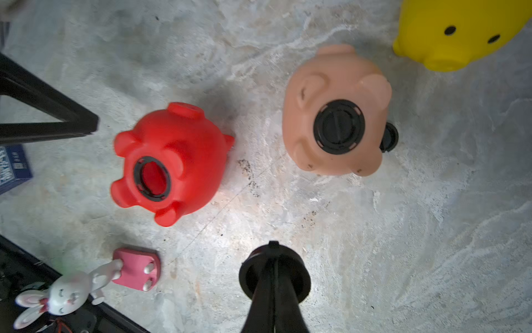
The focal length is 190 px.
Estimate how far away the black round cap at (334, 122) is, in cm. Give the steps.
Actual span ≈ 4.1 cm
Opposite edges: (321, 109), (356, 144)
Span in the image = √((356 - 321)² + (144 - 109)²) = 49 px
Distance = focal length · actual span / span in the image = 190 · 4.1 / 49 = 15.9 cm
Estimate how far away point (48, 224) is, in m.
0.305
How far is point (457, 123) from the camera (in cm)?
24.1
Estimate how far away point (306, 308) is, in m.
0.261
